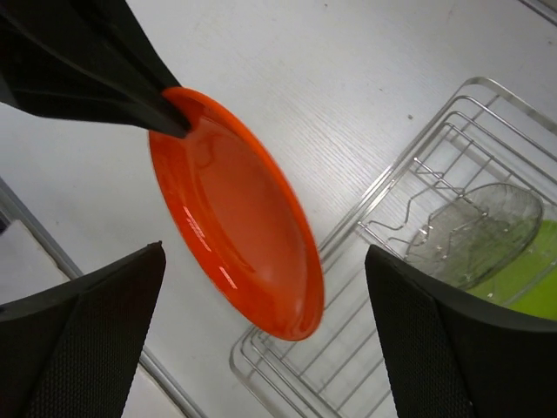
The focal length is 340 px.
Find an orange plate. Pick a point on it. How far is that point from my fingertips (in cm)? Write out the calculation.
Where the fingertips would meet: pixel (264, 252), depth ≈ 14.9 cm
Orange plate: pixel (235, 208), depth ≈ 21.8 cm
Forward = object depth - fingertip depth = 21.8 - 14.9 = 6.9 cm
Right of the fingertips ≈ -2.1 cm
Down from the fingertips ≈ -2.0 cm
Straight-line distance = sqrt(forward^2 + right^2 + down^2) = sqrt(6.9^2 + (-2.1)^2 + (-2.0)^2) = 7.5 cm
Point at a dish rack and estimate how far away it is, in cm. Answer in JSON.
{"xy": [486, 138], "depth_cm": 43.7}
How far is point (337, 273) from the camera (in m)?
0.446
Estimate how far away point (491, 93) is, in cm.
44.4
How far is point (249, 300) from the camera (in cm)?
22.3
